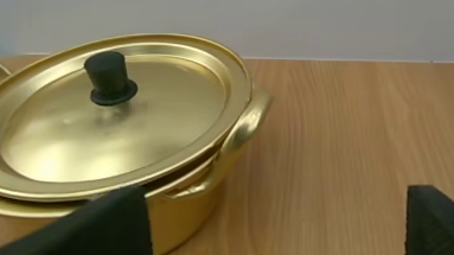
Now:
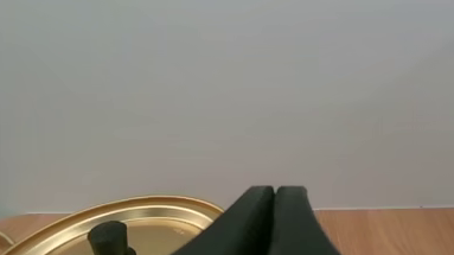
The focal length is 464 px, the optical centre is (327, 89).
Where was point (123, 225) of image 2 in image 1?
[121, 56]
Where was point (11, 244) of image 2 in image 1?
[8, 74]
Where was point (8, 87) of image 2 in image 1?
out of view
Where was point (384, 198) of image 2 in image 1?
[395, 50]
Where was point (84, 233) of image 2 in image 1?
[82, 65]
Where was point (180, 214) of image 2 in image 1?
[184, 52]
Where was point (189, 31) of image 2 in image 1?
out of view
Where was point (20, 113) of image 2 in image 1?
out of view
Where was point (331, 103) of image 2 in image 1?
out of view
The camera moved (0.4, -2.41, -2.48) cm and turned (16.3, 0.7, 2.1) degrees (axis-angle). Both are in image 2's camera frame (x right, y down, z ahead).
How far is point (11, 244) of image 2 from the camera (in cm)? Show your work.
Match in image 1: (8, 74)
Lens distortion: too large to triangulate
Depth by eye: about 31.9 cm
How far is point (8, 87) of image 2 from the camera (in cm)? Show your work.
Match in image 1: out of view, so can't triangulate
Depth by eye: about 46.2 cm
